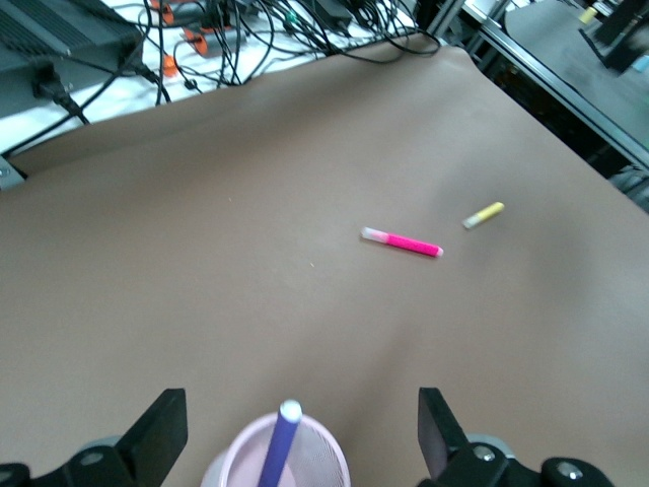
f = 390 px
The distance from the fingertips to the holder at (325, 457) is 17.0 cm.
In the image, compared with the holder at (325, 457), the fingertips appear higher.
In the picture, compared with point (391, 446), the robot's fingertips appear higher.
